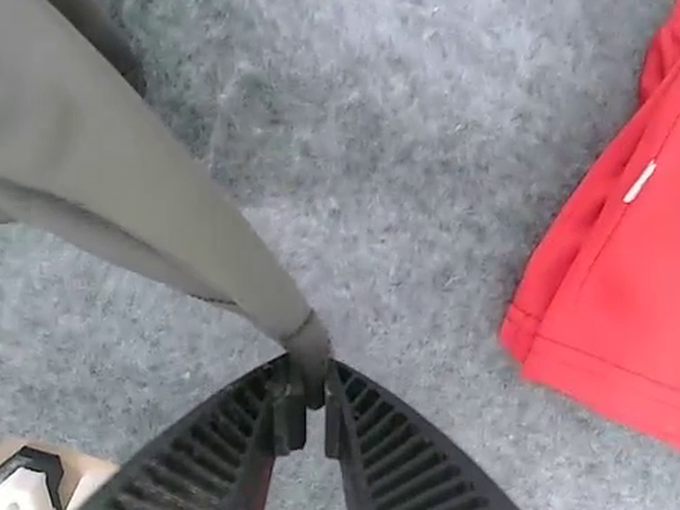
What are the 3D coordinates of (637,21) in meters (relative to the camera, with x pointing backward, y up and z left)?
(-0.238, 0.088, -0.112)

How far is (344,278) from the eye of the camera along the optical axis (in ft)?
0.78

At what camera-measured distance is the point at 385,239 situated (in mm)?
239

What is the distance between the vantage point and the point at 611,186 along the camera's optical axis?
0.22 meters

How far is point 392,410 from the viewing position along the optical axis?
114 mm

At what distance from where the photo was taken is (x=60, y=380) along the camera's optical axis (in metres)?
0.23

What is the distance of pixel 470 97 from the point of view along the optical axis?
0.768 feet

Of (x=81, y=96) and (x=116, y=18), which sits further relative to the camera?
(x=116, y=18)

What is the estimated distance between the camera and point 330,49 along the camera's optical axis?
22.4cm

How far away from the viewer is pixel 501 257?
0.25 metres

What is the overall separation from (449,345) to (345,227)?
0.07 meters

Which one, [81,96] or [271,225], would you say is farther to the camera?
[271,225]

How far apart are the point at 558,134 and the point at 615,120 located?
0.02 metres

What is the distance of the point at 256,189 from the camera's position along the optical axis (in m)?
0.23

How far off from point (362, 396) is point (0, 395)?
0.17 metres

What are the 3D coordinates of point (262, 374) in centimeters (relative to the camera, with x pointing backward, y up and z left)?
(-12.7, -2.4, 1.6)

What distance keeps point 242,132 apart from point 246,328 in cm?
7.2

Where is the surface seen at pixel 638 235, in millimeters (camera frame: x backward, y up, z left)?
(-221, 7, -106)

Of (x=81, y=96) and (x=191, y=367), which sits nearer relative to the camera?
(x=81, y=96)

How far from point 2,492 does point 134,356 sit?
0.07 m

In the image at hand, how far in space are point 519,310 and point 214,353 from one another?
0.12m
